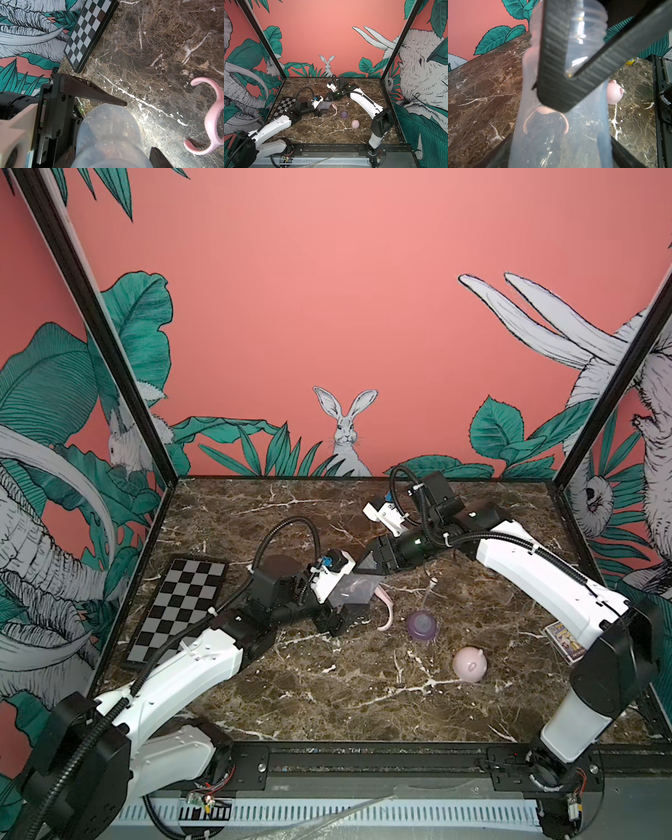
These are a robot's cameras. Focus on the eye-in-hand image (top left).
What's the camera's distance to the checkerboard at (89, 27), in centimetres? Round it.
Roughly 44 centimetres.
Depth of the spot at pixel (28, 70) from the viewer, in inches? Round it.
Roughly 23 inches.
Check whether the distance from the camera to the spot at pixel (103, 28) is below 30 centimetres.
No.
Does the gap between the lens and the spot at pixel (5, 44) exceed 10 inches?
Yes.
